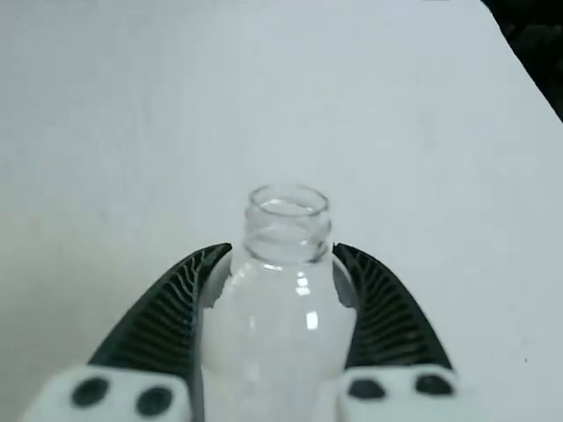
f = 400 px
[INFO] the spot at pixel [136, 23] depth from viewpoint (centimeters): 38.3
[INFO] the spot at pixel [59, 40] depth from viewpoint (centimeters): 35.5
[INFO] dist the spot at pixel [59, 40] to the spot at pixel [62, 264] (centimeters): 22.3
[INFO] the spot at pixel [482, 231] distance to camera (centimeters): 32.4
[INFO] the spot at pixel [109, 62]/the spot at pixel [62, 264] farther from lens: spot at pixel [109, 62]
[INFO] the spot at pixel [482, 231] → the spot at pixel [61, 191] length (centimeters): 32.1
[INFO] the spot at pixel [321, 166] distance from viewpoint (centimeters): 33.0
[INFO] depth at the spot at pixel [61, 191] (centimeters): 27.8
